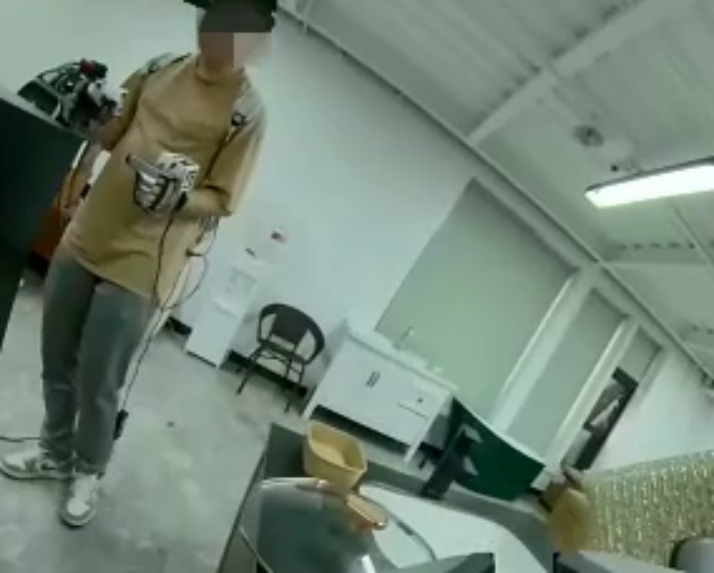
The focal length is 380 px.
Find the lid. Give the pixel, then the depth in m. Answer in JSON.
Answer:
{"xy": [300, 536], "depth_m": 0.489}

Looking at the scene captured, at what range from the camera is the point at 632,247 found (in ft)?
10.421

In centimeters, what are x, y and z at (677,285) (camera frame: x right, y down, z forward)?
(319.0, -16.6, 297.3)

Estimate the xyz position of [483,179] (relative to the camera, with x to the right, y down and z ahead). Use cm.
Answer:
(114.9, -106.8, 357.0)

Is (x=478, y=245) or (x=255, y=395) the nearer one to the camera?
(x=255, y=395)

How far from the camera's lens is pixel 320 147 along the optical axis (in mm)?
3423

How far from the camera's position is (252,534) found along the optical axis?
17.90 inches

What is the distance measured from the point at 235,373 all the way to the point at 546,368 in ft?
10.046

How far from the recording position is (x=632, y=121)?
6.455 feet

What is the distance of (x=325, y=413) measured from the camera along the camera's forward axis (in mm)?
3207

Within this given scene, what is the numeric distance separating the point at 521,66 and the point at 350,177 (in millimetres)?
1653

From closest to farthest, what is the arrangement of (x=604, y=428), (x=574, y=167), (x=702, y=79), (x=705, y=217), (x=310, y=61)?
(x=702, y=79), (x=705, y=217), (x=574, y=167), (x=310, y=61), (x=604, y=428)

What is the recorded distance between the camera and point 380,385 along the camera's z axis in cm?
306.4

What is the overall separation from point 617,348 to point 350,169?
3.502 metres

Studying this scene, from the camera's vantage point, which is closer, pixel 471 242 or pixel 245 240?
pixel 245 240

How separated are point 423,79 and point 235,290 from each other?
2328 mm

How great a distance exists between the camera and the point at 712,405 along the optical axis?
11.539 ft

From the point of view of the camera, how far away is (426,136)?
3.504m
